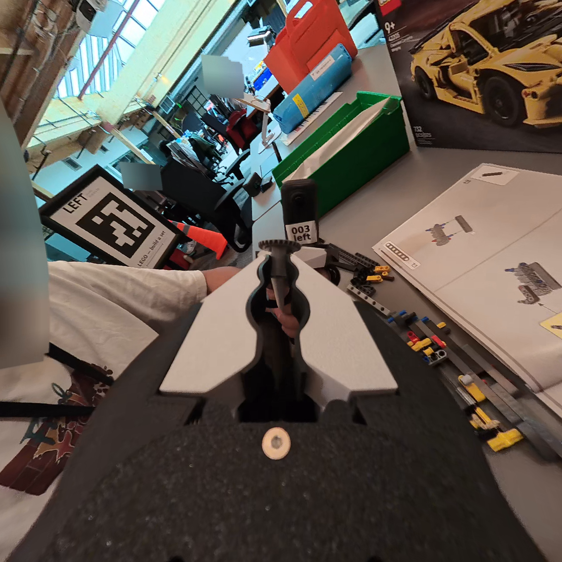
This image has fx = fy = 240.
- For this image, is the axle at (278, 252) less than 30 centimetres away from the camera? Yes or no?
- Yes.
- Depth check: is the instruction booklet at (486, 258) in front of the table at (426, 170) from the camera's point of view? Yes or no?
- Yes.
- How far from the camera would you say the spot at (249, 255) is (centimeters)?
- 231.8 centimetres.
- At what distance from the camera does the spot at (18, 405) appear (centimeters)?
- 27.4 centimetres.
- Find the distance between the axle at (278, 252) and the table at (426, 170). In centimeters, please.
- 42.0 centimetres.
